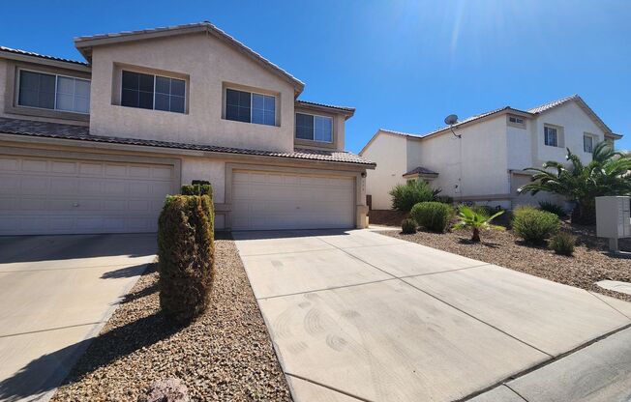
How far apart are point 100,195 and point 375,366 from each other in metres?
10.7

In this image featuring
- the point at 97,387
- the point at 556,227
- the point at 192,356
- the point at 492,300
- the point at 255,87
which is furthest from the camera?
the point at 255,87

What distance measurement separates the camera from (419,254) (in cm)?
736

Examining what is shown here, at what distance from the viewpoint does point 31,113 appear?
9.66m

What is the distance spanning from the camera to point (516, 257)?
24.0ft

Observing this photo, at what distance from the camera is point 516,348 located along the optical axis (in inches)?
117

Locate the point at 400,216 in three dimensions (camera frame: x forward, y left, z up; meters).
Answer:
(16.48, -5.32, -1.00)

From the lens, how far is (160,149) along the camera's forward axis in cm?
948

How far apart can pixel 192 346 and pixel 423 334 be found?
2.67 meters

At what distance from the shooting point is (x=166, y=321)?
3242mm

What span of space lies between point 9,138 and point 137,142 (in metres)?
3.38

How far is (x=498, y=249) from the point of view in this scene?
8219 mm

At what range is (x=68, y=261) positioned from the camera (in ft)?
19.2

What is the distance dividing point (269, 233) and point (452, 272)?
6723 mm

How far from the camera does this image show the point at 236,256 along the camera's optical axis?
6617 mm

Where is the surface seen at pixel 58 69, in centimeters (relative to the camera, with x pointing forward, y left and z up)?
(996, 975, 501)

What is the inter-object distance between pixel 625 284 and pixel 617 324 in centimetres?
266

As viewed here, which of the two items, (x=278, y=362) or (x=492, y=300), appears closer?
(x=278, y=362)

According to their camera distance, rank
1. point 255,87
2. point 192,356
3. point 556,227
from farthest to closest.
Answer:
point 255,87 > point 556,227 > point 192,356

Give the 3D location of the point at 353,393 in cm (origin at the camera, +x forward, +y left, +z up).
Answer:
(226, -33, -166)

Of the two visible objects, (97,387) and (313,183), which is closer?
(97,387)

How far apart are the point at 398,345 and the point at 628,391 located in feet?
6.70

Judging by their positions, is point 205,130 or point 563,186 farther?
point 563,186
